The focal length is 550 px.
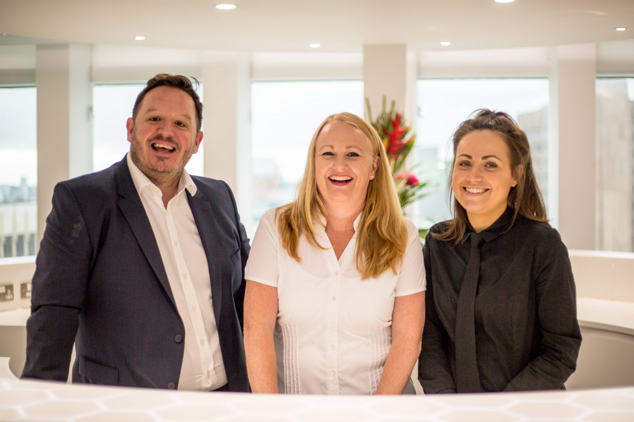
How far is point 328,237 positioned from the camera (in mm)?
1883

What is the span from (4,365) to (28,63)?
14.9 ft

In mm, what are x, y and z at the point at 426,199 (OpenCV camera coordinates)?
(1249, -128, 6320)

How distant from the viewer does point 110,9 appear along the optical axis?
154 inches

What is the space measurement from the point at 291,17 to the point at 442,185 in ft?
9.38

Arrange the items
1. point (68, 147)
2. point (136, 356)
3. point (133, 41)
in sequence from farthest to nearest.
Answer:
point (68, 147), point (133, 41), point (136, 356)

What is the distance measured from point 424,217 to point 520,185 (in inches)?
162

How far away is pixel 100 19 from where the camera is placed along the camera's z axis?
13.9 feet

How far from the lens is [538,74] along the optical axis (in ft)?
19.4

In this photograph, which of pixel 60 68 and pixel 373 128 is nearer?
pixel 373 128

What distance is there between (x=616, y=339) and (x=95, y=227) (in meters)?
2.92

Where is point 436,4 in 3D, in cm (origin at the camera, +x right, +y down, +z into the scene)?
(80, -139, 370)

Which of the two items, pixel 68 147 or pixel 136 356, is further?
pixel 68 147

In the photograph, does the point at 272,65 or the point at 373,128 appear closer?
the point at 373,128

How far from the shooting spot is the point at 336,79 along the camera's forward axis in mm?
6355

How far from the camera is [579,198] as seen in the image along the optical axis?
555 cm

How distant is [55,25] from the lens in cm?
442

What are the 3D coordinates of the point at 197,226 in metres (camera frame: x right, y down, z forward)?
(-0.42, 0.05, 1.96)

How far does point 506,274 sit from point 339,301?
547mm

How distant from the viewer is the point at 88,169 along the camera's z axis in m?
6.39

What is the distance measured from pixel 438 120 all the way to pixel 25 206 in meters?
4.69

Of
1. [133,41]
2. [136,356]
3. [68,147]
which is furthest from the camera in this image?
[68,147]

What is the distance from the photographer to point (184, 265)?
1.86 meters
